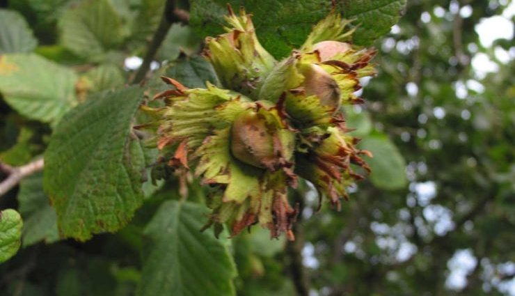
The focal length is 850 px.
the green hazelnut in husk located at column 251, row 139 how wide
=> About 0.015 metres.
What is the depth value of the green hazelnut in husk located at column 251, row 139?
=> About 0.220 metres.
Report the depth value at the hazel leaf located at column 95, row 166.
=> About 0.268 metres.
